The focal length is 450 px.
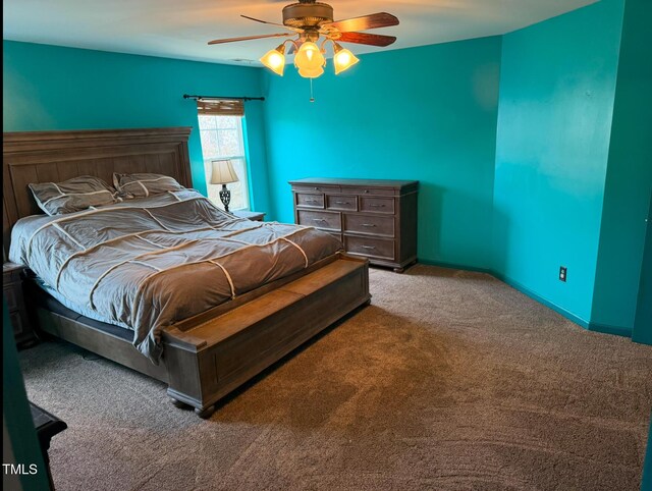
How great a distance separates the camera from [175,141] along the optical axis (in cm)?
461

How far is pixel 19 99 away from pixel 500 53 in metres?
4.13

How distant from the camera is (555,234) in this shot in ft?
12.0

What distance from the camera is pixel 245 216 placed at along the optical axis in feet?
15.9

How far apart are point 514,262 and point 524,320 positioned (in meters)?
0.86

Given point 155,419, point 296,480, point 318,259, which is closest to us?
point 296,480

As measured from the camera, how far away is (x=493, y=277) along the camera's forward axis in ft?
14.9

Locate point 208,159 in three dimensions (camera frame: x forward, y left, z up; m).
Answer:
(5.35, 1.39, 1.02)

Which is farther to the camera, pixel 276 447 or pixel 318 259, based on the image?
pixel 318 259

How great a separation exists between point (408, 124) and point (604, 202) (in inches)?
87.2

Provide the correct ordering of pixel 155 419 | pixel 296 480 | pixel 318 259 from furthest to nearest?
pixel 318 259 > pixel 155 419 > pixel 296 480

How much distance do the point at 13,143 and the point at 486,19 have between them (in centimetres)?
374

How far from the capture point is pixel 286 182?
5.93 metres

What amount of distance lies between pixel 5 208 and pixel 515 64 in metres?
4.39

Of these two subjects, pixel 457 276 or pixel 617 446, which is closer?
pixel 617 446

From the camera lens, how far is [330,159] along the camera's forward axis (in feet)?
18.0

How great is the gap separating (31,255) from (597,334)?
4119mm

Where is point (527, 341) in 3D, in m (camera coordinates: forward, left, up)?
(3.19, -1.42, -0.68)

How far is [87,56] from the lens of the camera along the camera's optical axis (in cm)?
399

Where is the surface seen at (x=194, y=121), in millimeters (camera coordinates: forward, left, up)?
(4992, 1459, 1368)

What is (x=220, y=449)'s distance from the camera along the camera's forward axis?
7.36ft

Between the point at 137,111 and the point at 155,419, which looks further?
the point at 137,111

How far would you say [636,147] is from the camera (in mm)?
2975
